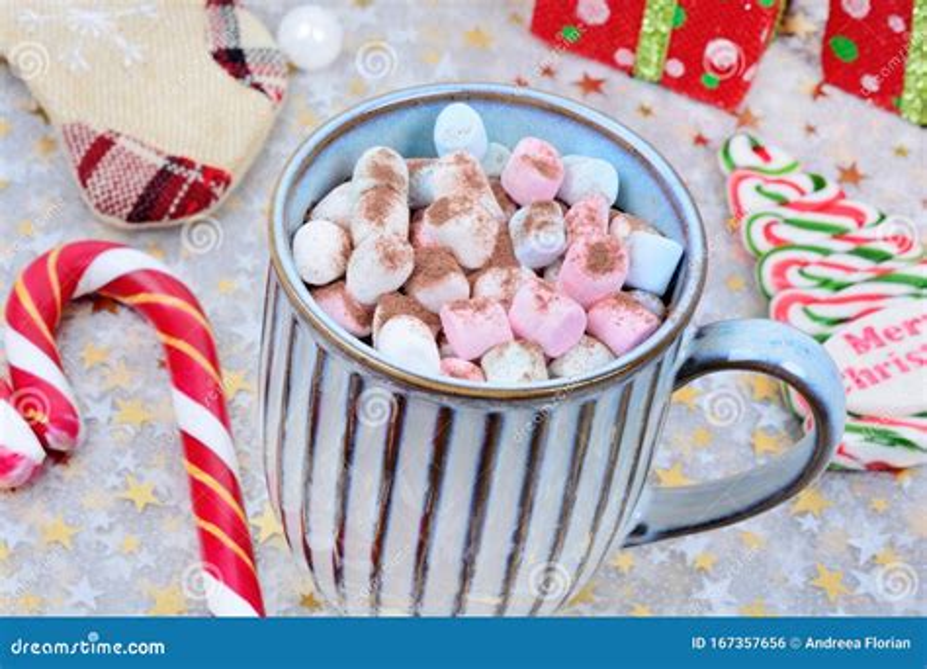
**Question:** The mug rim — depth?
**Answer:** 45.8 centimetres

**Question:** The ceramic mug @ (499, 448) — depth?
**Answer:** 42.2 centimetres

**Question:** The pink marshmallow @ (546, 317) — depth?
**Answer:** 41.6 centimetres

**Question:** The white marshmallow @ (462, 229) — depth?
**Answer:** 42.8 centimetres

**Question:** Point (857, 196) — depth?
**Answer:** 64.7 centimetres

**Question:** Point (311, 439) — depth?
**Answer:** 43.9 centimetres

